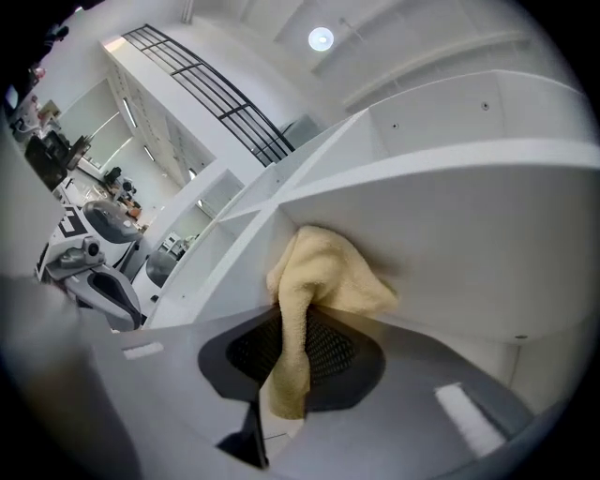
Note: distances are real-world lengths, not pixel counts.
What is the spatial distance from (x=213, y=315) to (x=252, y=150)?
8.858 ft

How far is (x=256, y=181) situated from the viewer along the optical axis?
1.689 feet

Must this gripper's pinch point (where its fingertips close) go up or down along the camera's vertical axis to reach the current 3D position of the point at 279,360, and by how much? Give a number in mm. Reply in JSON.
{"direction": "down", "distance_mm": 45}

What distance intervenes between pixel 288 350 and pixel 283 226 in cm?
9.5

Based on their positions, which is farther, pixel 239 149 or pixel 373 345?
pixel 239 149

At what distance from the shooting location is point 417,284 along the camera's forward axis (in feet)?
0.26

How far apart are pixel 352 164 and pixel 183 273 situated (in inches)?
20.49

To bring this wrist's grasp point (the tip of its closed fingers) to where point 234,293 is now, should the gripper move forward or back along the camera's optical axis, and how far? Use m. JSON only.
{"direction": "back", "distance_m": 0.024}

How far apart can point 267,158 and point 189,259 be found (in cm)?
243.4

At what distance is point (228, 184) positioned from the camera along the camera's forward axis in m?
2.18

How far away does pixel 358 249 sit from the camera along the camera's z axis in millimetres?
106

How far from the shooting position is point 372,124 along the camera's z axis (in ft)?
0.70

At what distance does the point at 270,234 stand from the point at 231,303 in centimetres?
5.6

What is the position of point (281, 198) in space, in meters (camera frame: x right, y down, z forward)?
(-0.013, -0.029, 0.107)

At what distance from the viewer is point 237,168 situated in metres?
1.82

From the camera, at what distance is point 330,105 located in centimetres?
197.5

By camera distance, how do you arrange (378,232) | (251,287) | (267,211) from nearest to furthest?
(378,232) → (251,287) → (267,211)

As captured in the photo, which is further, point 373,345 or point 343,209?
point 343,209

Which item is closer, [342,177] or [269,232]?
[342,177]

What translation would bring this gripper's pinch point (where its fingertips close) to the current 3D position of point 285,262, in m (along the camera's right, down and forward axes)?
(-0.004, -0.032, 0.006)

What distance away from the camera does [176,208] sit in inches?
54.85

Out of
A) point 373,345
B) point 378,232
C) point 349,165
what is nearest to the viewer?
point 373,345

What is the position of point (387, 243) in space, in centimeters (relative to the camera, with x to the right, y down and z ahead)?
(4.9, 0.4, 7.0)

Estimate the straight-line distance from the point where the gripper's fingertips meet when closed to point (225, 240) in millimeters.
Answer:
422

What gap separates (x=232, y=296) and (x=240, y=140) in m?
2.69

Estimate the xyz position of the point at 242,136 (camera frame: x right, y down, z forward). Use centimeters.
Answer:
(-96.6, -171.5, 204.8)

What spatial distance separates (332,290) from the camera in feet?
0.34
